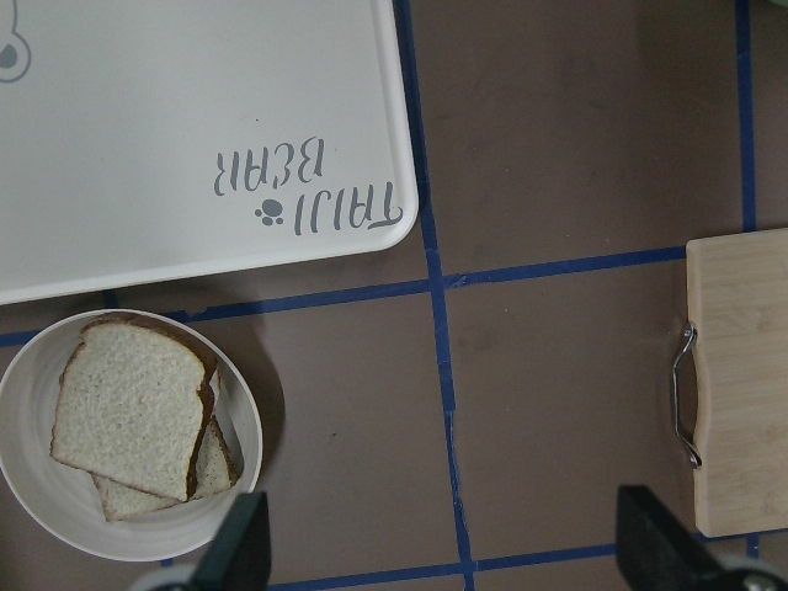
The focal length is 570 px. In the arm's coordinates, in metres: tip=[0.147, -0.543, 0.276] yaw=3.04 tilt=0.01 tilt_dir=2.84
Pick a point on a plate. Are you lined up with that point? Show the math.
Plate: pixel (56, 493)
Where the gripper would land: (410, 334)
Gap right in the picture ≈ -0.275 m
Gap up in the picture ≈ -0.114 m
Picture right, in the arm's axes = (cos(yaw), sin(yaw)) = (cos(3.04), sin(3.04)) = (-0.995, 0.101)
Picture up, in the arm's axes = (-sin(yaw), cos(yaw)) = (-0.101, -0.995)
Move = gap right × picture right + gap up × picture up = -0.275 × (-0.995, 0.101) + (-0.114) × (-0.101, -0.995) = (0.285, 0.086) m
New position = tip + move = (0.147, -0.543) + (0.285, 0.086) = (0.432, -0.457) m
Length of the move = √(0.285² + 0.086²) = 0.298 m
Lined up (within 0.02 m)? 0.298 ≥ 0.02, so no
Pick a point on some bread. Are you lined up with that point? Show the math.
Bread: pixel (136, 400)
Where the gripper would land: (410, 334)
Gap right in the picture ≈ -0.196 m
Gap up in the picture ≈ -0.037 m
Picture right, in the arm's axes = (cos(yaw), sin(yaw)) = (cos(3.04), sin(3.04)) = (-0.995, 0.101)
Picture up, in the arm's axes = (-sin(yaw), cos(yaw)) = (-0.101, -0.995)
Move = gap right × picture right + gap up × picture up = -0.196 × (-0.995, 0.101) + (-0.037) × (-0.101, -0.995) = (0.199, 0.017) m
New position = tip + move = (0.147, -0.543) + (0.199, 0.017) = (0.346, -0.526) m
Length of the move = √(0.199² + 0.017²) = 0.200 m
Lined up (within 0.02 m)? 0.200 ≥ 0.02, so no
